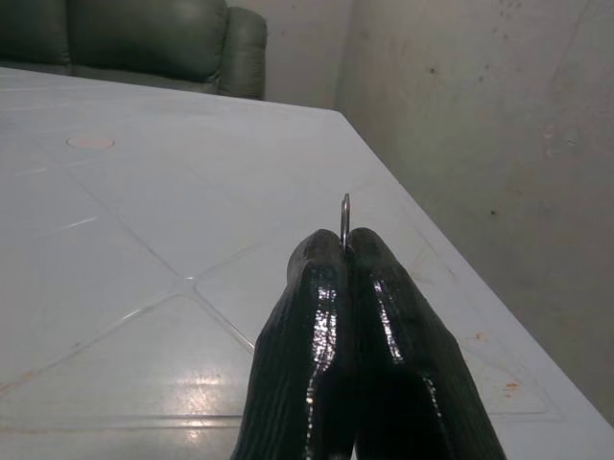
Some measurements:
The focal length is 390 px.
### Does point 23,304 sit beyond the 14 cm mark from the camera?
yep

### Is the camera closer to point 157,172 than to point 151,210?
nope

### How far away from the viewer does point 88,218 sit? Tell me briefly.
Approximately 30.0 cm.

### what is distance between point 95,196 and point 151,210
Tell me briefly.
It comes to 5.2 cm.

### Find the depth of point 457,311. Tell me briefly.
26.4 cm, roughly.

